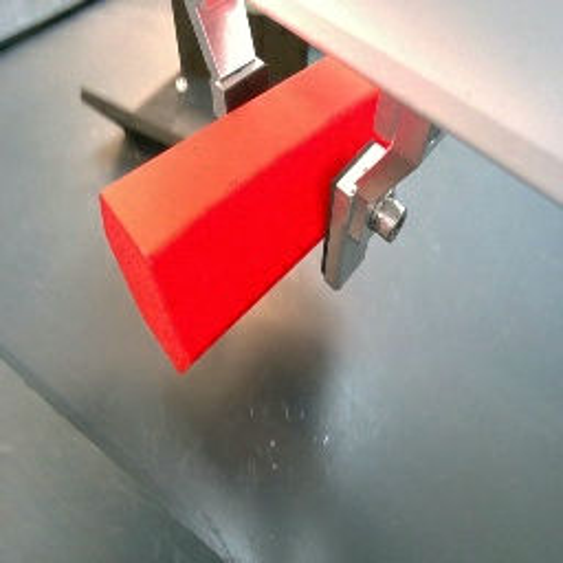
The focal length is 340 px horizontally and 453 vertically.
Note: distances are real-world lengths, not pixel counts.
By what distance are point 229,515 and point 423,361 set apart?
0.359ft

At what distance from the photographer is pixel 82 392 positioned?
0.542ft

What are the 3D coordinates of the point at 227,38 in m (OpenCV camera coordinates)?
(-0.019, -0.073, 0.136)

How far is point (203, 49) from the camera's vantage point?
13.7cm

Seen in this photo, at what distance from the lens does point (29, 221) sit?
0.22 m

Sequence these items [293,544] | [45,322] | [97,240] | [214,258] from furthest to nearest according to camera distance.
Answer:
[97,240] → [45,322] → [293,544] → [214,258]

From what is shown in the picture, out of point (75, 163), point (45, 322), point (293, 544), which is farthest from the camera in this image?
point (75, 163)

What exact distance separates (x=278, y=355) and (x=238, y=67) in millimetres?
103

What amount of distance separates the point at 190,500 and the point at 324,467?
0.06 metres

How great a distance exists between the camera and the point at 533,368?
0.574ft

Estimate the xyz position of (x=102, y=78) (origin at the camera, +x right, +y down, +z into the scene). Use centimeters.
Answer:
(-15.6, -13.8, 30.7)

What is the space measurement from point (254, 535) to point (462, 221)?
7.59 inches

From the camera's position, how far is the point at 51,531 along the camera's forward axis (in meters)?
0.11

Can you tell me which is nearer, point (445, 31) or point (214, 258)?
point (445, 31)

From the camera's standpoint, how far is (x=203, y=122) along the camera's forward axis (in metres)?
0.26

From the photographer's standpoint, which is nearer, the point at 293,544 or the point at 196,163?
the point at 196,163

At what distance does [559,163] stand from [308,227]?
0.275 feet

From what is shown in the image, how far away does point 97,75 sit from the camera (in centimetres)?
30.8

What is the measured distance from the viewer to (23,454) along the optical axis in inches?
4.95

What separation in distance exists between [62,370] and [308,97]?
6.00 inches

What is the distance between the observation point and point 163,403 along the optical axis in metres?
0.16

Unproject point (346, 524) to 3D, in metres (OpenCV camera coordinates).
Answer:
(0.029, 0.075, 0.140)

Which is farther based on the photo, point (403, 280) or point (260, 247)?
point (403, 280)
